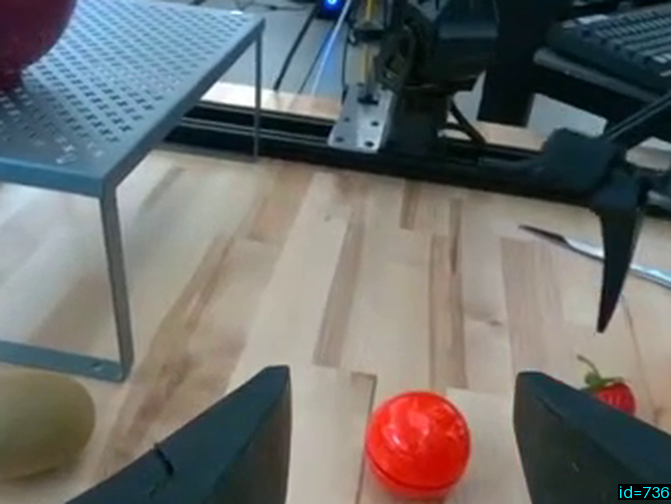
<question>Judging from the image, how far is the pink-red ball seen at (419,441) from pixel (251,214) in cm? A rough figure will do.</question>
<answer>Close to 29cm.</answer>
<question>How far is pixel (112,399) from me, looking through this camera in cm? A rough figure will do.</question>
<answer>Around 37cm.</answer>
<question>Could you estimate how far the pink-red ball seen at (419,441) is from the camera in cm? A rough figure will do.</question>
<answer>About 31cm.</answer>
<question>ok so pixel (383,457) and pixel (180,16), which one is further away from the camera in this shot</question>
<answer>Pixel (180,16) is further.</answer>
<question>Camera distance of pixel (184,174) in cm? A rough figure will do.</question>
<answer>About 60cm from the camera.</answer>
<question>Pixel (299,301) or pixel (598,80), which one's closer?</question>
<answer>It looks like pixel (299,301) is nearer.</answer>
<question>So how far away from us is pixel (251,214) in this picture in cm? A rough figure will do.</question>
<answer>Close to 55cm.</answer>
